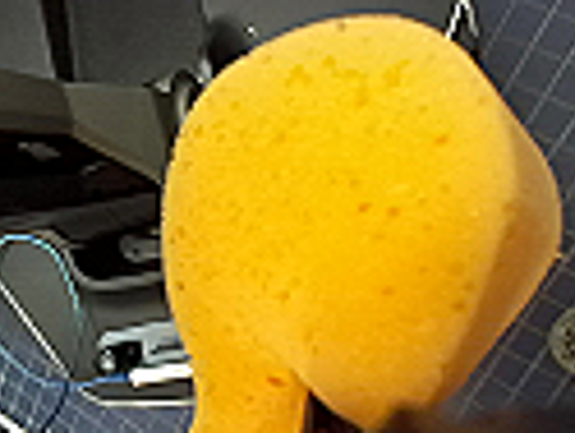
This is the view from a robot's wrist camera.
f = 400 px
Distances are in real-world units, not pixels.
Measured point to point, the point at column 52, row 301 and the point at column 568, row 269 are 28.7 inches apart.
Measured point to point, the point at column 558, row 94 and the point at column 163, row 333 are 25.0 inches apart.
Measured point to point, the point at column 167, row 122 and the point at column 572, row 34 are 23.4 inches apart.
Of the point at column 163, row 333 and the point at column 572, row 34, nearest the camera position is the point at column 163, row 333.
